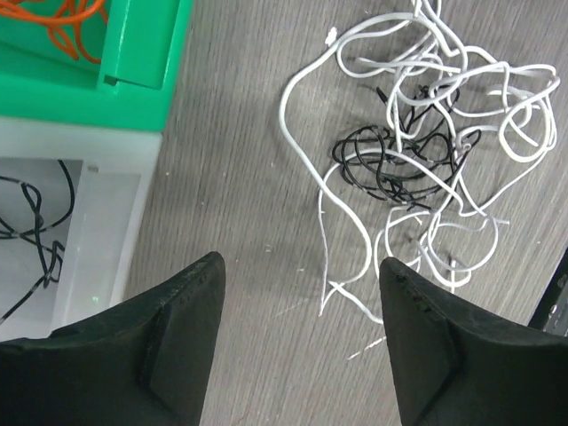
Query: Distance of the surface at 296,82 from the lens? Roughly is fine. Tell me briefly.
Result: It's roughly 18 cm from the lens.
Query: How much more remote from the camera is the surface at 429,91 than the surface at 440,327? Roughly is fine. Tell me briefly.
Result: Looks like 11 cm.
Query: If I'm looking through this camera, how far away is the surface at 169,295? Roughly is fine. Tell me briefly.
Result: Somewhere near 10 cm.
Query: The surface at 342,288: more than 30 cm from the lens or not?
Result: No
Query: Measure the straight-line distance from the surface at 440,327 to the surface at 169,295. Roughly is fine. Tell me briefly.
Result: approx 7 cm
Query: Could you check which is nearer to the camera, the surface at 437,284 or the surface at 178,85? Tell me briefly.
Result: Pretty sure it's the surface at 178,85.
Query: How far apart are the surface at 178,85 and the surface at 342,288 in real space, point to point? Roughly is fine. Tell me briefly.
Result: Approximately 13 cm.
